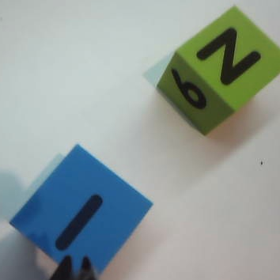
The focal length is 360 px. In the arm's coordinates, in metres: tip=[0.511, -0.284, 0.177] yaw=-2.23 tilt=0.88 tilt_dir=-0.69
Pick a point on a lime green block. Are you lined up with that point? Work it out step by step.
Lime green block: at (222, 67)
Spot straight below the gripper: (85, 269)
Error right in the image: about 0.074 m
Error up in the image: about 0.109 m
Image right, in the arm's axes = (cos(yaw), sin(yaw)) = (cos(-2.23), sin(-2.23)) = (-0.612, -0.790)
Image up, in the arm's axes = (-sin(yaw), cos(yaw)) = (0.790, -0.612)
Move = error right * image right + error up * image up = 0.074 * (-0.612, -0.790) + 0.109 * (0.790, -0.612) = (0.041, -0.125) m
New position = tip + move = (0.511, -0.284) + (0.041, -0.125) = (0.552, -0.409) m
Length of the move = sqrt(0.041^2 + (-0.125)^2) = 0.132 m
Lined up (within 0.02 m)? 0.132 >= 0.02, so no
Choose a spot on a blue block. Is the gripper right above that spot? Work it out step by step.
Blue block: at (81, 220)
Spot straight below the gripper: (85, 269)
Error right in the image: about -0.002 m
Error up in the image: about 0.022 m
Image right, in the arm's axes = (cos(yaw), sin(yaw)) = (cos(-2.23), sin(-2.23)) = (-0.612, -0.790)
Image up, in the arm's axes = (-sin(yaw), cos(yaw)) = (0.790, -0.612)
Move = error right * image right + error up * image up = -0.002 * (-0.612, -0.790) + 0.022 * (0.790, -0.612) = (0.019, -0.012) m
New position = tip + move = (0.511, -0.284) + (0.019, -0.012) = (0.530, -0.296) m
Length of the move = sqrt(0.019^2 + (-0.012)^2) = 0.022 m
Lined up (within 0.02 m)? 0.022 >= 0.02, so no
